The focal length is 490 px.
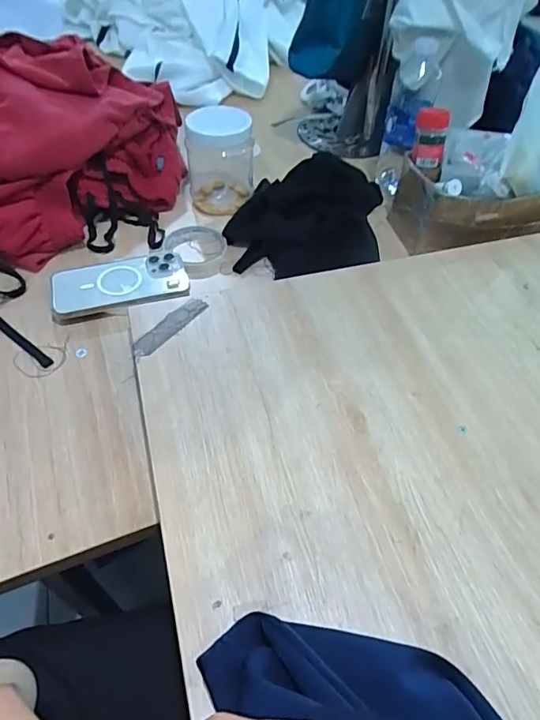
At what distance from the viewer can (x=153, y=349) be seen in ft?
1.685

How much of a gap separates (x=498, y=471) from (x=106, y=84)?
2.304ft

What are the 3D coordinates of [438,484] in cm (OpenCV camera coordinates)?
(14.6, 10.7, 42.5)

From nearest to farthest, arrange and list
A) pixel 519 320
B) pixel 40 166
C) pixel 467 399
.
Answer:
pixel 467 399 → pixel 519 320 → pixel 40 166

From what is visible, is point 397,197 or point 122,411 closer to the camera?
point 122,411

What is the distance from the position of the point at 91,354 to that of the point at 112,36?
0.888m

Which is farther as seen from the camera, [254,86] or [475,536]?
[254,86]

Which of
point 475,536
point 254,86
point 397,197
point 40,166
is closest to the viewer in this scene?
point 475,536

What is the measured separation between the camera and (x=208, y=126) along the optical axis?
0.642 metres

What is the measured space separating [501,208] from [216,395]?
1.432 feet

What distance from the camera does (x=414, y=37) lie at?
0.665m

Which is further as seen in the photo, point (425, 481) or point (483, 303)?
point (483, 303)

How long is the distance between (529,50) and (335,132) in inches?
12.97

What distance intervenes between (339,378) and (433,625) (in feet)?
0.742

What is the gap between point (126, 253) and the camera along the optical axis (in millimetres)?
681

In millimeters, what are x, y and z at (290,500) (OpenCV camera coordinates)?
(18, 118, 412)

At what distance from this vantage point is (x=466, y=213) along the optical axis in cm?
62.8

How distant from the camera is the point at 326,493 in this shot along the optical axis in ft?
1.366

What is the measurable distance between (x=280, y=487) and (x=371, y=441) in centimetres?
9.6

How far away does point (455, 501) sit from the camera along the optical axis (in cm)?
41.6

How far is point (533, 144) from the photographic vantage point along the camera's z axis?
1.836 feet

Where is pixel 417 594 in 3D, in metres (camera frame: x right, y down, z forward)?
(0.110, 0.175, 0.369)

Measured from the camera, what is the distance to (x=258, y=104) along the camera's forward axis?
98.5 centimetres
